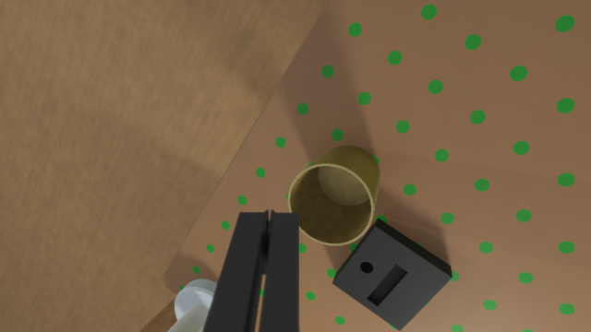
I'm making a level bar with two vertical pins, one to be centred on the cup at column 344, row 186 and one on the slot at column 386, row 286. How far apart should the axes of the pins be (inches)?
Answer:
About 4.5 inches.
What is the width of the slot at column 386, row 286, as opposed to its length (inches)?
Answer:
About 0.5 inches.
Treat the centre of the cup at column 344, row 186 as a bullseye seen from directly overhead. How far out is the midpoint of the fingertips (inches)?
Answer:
About 1.9 inches.
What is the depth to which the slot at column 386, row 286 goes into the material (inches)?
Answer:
About 0.3 inches.
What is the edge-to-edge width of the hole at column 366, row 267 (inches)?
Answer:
About 0.5 inches.
